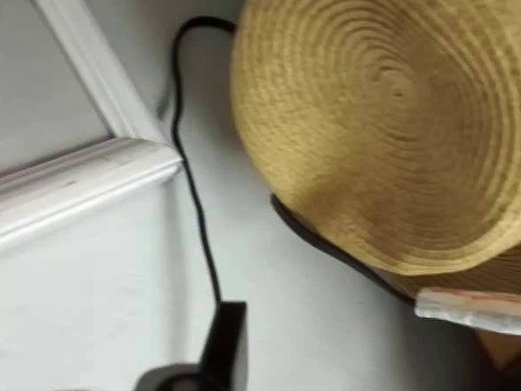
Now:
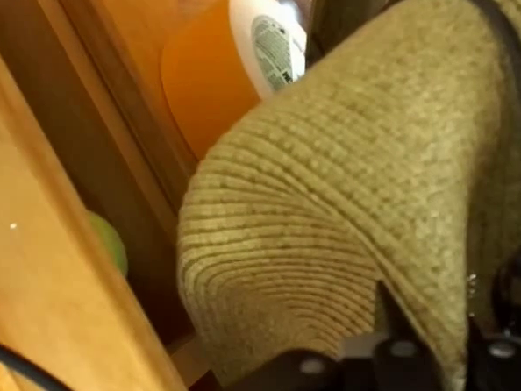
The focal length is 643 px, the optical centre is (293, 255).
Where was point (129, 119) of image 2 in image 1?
out of view
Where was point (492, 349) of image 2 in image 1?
on the gripper
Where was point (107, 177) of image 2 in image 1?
out of view
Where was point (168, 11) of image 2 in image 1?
out of view
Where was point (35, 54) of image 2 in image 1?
out of view
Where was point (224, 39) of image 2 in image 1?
out of view
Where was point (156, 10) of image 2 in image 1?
out of view
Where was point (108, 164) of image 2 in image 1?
out of view
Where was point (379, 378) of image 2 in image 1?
on the gripper
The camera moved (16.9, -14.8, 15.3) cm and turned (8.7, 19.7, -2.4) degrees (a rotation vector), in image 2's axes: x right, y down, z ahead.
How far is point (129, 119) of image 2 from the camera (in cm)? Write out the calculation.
Same point in image 1: out of view, so can't triangulate
Estimated depth ≈ 33.0 cm
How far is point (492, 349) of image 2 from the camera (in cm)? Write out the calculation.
Same point in image 1: it moves with the camera, so can't triangulate
Estimated depth ≈ 12.8 cm
